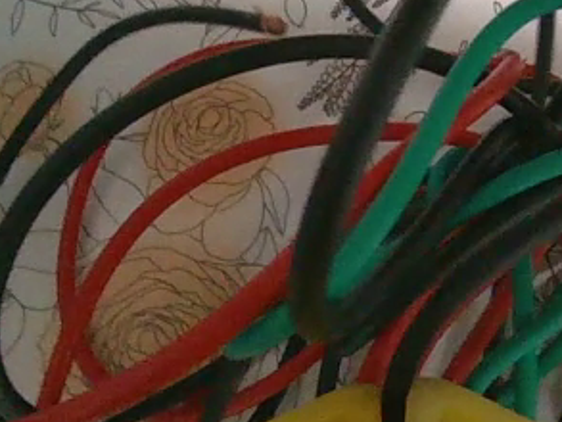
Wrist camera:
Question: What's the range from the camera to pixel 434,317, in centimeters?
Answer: About 8.3 centimeters.

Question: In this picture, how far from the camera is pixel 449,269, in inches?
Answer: Roughly 3.4 inches.

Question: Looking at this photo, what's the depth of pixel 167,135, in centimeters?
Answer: 15.5 centimeters.

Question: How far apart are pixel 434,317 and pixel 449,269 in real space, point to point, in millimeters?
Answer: roughly 6 millimeters

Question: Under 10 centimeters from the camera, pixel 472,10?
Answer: No.

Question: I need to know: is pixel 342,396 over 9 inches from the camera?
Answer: No.

